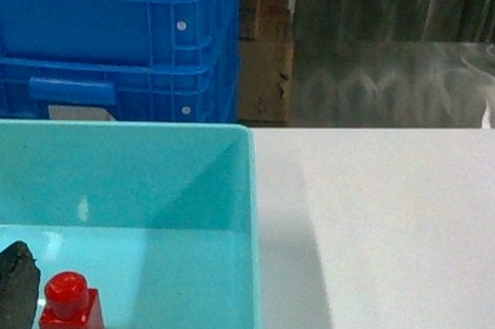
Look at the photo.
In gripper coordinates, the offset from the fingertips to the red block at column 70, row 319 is 4.0 inches to the left, 8.4 inches down and 6.5 inches forward.
